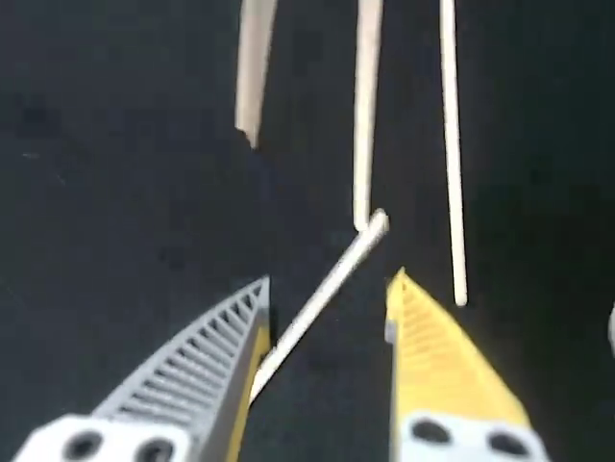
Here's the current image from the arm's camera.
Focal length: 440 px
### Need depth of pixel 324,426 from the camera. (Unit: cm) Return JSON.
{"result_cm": 22.4}

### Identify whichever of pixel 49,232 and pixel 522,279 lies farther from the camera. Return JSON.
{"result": "pixel 49,232"}

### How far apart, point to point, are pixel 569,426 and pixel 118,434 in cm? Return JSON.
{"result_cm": 20.2}

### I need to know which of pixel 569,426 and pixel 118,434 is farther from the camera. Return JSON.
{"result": "pixel 569,426"}

